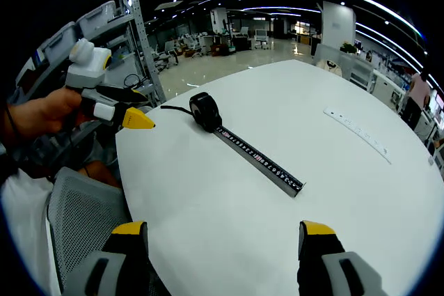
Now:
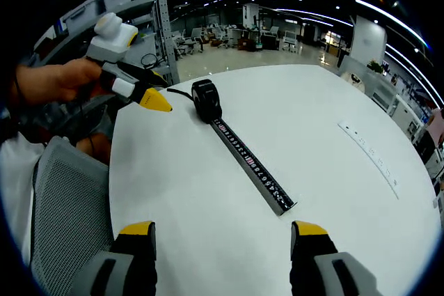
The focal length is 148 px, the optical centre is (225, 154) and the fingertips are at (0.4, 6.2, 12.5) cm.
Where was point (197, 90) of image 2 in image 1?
[197, 103]
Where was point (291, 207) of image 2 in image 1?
[302, 188]
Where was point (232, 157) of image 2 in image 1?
[241, 158]
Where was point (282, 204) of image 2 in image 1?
[294, 187]
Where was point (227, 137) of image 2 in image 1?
[233, 141]
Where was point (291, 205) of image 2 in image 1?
[302, 186]
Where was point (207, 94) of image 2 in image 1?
[207, 106]
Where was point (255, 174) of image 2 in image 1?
[265, 168]
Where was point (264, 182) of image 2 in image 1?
[275, 172]
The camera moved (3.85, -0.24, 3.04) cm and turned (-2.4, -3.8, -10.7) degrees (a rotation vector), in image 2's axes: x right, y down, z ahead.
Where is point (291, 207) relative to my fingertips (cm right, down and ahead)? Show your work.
In image 1: (302, 188)
Lens distortion: too large to triangulate
Depth by eye ≈ 19.1 cm
Right of the camera ≈ 9.6 cm
Down from the camera ≈ 7.9 cm
From the fingertips = (right, down, depth) - fingertips = (9.6, 7.9, 19.1) - (0.4, 6.2, 12.5) = (9.2, 1.7, 6.6) cm
Would closing now pinch that exact spot? no
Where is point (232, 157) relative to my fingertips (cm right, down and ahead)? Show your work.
In image 1: (241, 158)
Lens distortion: small
With the camera's turn undone = (241, 158) rotated by (2.4, 3.8, 10.7) degrees = (250, 156)
Disparity in x = 250 - 232 = 18 px
Pixels from centre = 250 - 225 = 25 px
Depth = (focal length × move right - pixels from centre × move ahead) / disparity = (148 × 3.85 - 25 × 3.04) / 18 = (569.8 - 76) / 18 = 493.8 / 18 = 27.4 cm
Right of the camera = (x - centre x) × depth / focal length = (232 - 225) × 27.4 / 148 = 1.3 cm
Down from the camera = (y - centre y) × depth / focal length = (157 - 154) × 27.4 / 148 = 0.6 cm
From the fingertips = (right, down, depth) - fingertips = (1.3, 0.6, 27.4) - (0.4, 6.2, 12.5) = (0.9, -5.6, 14.9) cm
Would closing now pinch that exact spot? no
